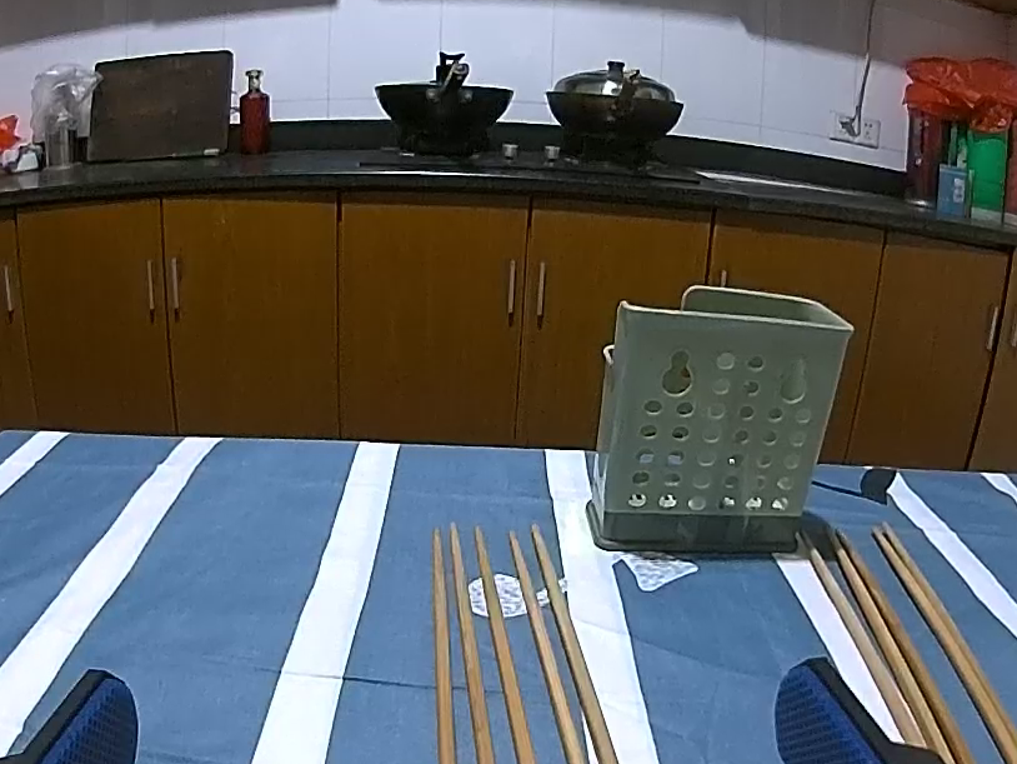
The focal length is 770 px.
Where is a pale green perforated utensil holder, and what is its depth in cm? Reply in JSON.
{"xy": [724, 422], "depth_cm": 40.6}
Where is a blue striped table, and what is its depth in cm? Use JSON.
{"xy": [161, 640], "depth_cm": 34.1}
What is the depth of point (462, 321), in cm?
156.7
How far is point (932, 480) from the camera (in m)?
0.547
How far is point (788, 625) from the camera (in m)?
0.371
